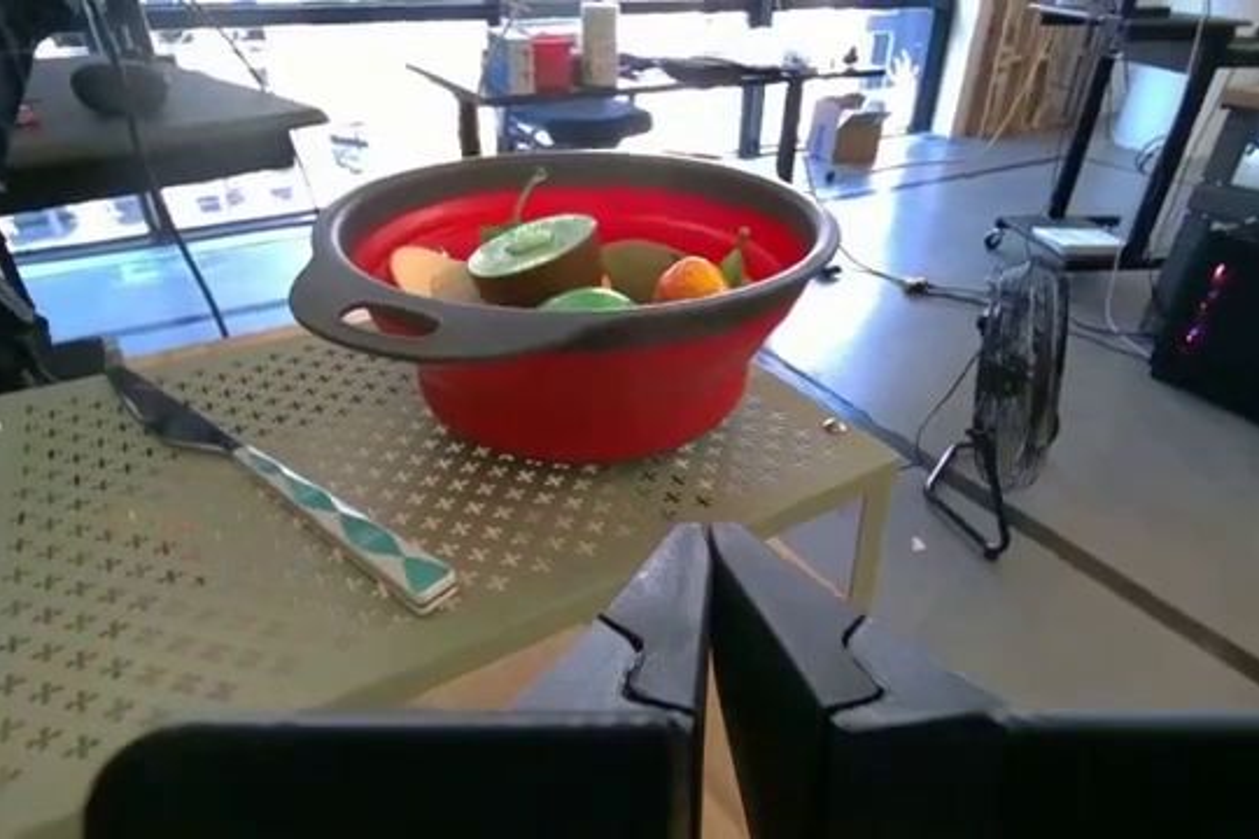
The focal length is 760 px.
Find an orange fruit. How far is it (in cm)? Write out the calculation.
Position in the image: (693, 280)
Edge pixels: (659, 281), (721, 274)
Span in the image = √((721 - 659)² + (281 - 274)²) = 62 px
Actual span ≈ 2.1 cm
Depth = focal length · actual span / span in the image = 760 · 2.1 / 62 = 25.7 cm
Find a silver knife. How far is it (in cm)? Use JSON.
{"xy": [420, 579], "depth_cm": 22.9}
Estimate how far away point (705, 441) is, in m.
0.306
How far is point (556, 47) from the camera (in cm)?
204.6
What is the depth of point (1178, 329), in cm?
241.6
